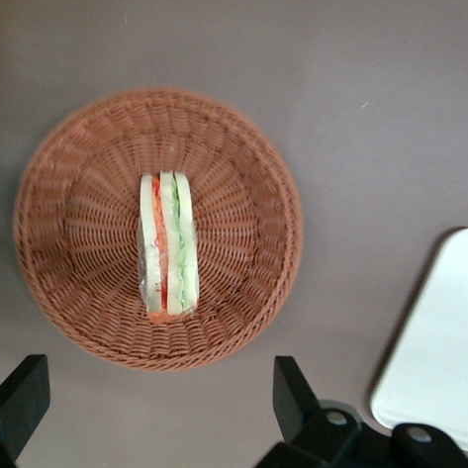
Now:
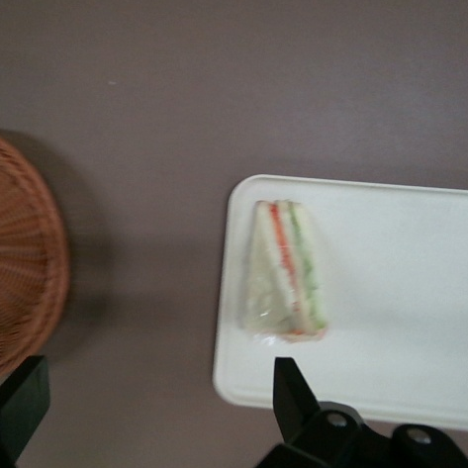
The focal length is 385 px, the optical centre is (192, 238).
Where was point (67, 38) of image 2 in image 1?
[335, 48]
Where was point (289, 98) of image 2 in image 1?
out of view
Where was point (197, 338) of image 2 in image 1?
[363, 361]
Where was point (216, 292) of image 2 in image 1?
[395, 323]
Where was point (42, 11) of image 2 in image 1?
[317, 14]
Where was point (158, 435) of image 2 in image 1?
hidden
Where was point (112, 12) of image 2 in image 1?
[388, 35]
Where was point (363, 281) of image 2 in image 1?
out of view
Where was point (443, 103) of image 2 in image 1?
out of view
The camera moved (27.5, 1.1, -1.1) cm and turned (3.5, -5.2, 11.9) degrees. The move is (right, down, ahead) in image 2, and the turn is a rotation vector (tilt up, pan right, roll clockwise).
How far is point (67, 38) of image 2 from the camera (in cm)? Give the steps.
Match in image 1: (335, 48)
Lens distortion: small
With the camera's turn undone = (335, 48) rotated by (-3.5, 5.2, -11.9) degrees = (330, 42)
Shift in x = 330 - 67 = 263 px
Pixels from centre = 330 - 192 = 138 px
Depth = (focal length · move right - pixels from centre · move ahead) / shift = (385 · 27.5 - 138 · (-1.1)) / 263 = (10587.5 - (-151.8)) / 263 = 10739.3 / 263 = 40.8 cm
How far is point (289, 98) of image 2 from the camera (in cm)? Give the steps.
Match in image 1: out of view, so can't triangulate
Depth ≈ 39.7 cm
